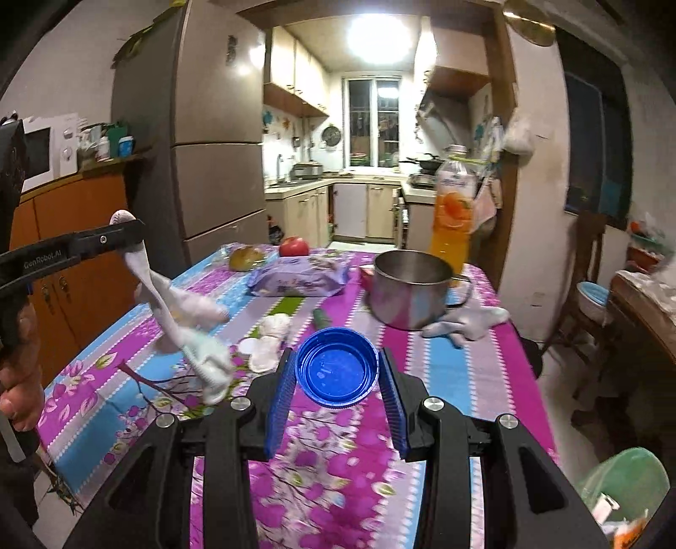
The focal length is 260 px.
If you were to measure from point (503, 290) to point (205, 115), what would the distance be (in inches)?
67.84

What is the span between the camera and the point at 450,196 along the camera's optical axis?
445 millimetres

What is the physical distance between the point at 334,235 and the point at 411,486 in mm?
3122

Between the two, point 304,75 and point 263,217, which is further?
point 304,75

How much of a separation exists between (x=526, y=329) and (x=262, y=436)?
1.83 meters

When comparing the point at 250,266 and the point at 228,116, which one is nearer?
the point at 250,266

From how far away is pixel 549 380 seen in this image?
1.07m

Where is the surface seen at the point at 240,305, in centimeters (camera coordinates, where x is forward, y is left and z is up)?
(46.8, 18.5, -3.2)

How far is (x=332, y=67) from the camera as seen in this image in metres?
2.39

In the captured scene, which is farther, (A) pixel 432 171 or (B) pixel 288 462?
(A) pixel 432 171

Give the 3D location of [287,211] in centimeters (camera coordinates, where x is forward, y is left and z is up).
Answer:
(172.3, 34.8, 53.6)

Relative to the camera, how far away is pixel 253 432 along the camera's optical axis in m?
0.07

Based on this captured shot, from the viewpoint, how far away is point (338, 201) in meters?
2.98

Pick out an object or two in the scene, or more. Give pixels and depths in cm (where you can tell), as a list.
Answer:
- green container [625,482]
- white glove [182,313]
- blue cap [337,366]: 12.1 cm
- pot [408,296]: 37.4 cm

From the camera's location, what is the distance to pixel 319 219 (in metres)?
2.47

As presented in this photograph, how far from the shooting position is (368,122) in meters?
2.95

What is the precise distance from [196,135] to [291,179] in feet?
7.50

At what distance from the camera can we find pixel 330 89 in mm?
2689
